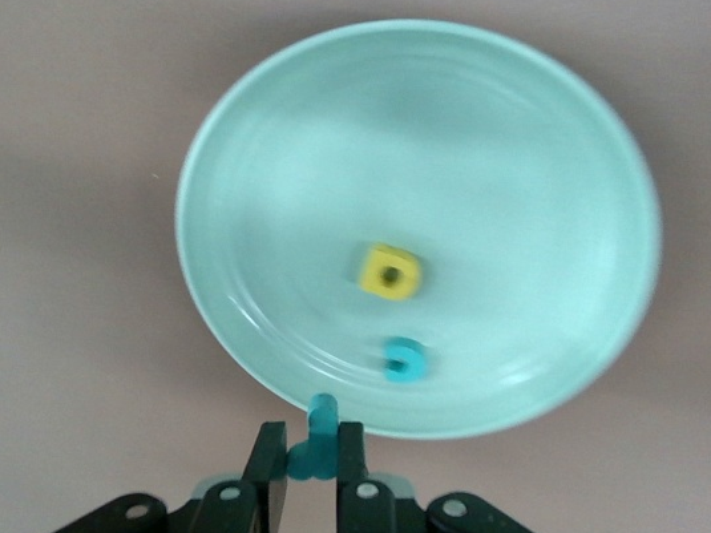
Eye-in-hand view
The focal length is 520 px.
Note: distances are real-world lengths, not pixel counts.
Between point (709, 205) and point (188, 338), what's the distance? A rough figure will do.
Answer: about 26 centimeters
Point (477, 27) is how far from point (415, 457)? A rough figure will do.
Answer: about 24 centimeters
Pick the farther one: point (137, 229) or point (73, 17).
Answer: point (137, 229)
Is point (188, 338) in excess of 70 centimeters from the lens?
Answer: no
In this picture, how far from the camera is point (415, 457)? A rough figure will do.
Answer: about 31 centimeters
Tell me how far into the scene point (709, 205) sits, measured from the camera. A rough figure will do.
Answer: about 21 centimeters
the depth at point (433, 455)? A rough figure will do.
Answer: about 31 centimeters
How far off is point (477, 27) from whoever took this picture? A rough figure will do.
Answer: about 19 centimeters
